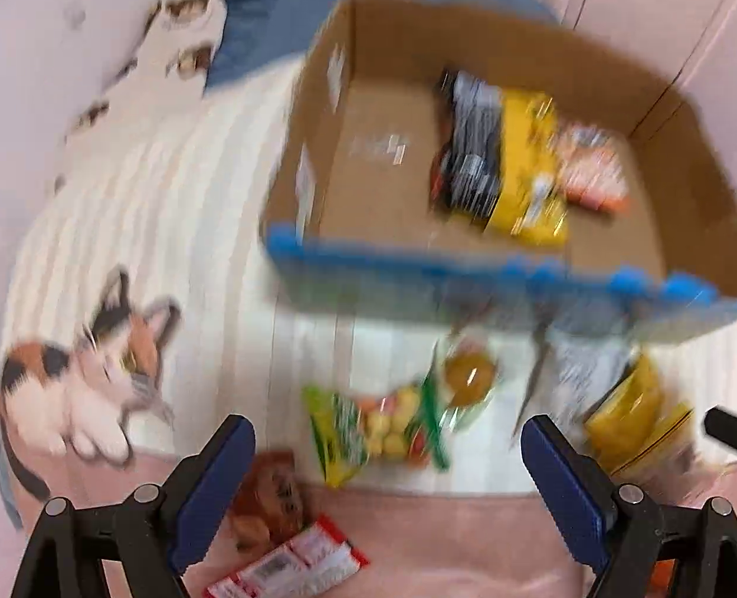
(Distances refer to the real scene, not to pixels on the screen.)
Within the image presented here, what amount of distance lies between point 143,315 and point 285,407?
0.445 ft

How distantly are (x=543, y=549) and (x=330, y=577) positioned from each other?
0.536 feet

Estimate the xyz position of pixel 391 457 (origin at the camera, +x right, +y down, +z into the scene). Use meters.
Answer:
(0.014, 0.105, 0.222)

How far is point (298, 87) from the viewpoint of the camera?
7.07 inches

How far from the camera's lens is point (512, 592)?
19.9cm

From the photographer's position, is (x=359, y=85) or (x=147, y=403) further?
(x=359, y=85)

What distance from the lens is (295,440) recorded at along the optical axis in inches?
8.89

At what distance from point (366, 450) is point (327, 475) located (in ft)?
0.100

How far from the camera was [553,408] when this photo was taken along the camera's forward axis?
0.747ft

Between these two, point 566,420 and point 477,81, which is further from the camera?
point 477,81

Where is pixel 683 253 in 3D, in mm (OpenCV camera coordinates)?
(288, -47, 236)

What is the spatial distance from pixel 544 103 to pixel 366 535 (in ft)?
1.303

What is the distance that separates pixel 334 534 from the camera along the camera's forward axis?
8.09 inches

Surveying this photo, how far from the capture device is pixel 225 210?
26.4 centimetres

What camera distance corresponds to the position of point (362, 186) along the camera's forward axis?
268mm

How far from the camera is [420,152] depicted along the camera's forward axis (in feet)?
0.913

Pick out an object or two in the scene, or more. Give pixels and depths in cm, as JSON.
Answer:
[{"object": "orange packet", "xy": [597, 170], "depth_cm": 25.7}, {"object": "pink blanket", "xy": [444, 565], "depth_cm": 20.8}, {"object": "brown packet", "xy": [275, 494], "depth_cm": 20.7}, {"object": "cardboard box", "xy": [320, 111], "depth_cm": 22.5}, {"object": "black-and-yellow bag", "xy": [503, 158], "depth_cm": 24.4}, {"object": "round brown snack", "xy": [470, 376], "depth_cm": 22.7}]
